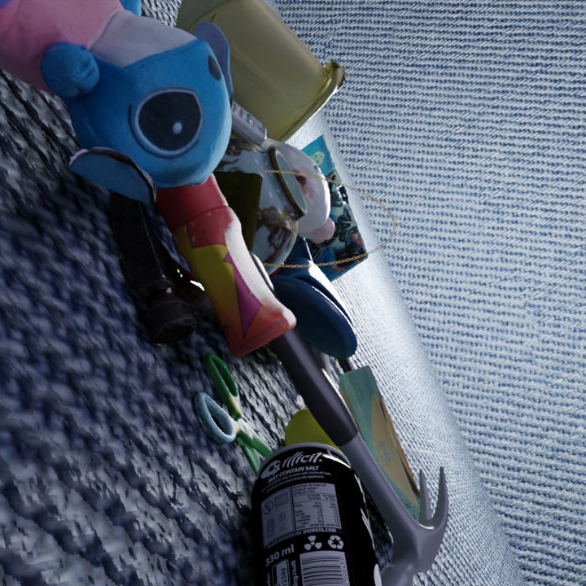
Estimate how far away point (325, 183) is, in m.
0.625
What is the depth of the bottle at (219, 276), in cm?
53.0
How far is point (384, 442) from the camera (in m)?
0.852
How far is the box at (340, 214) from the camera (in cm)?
109.8
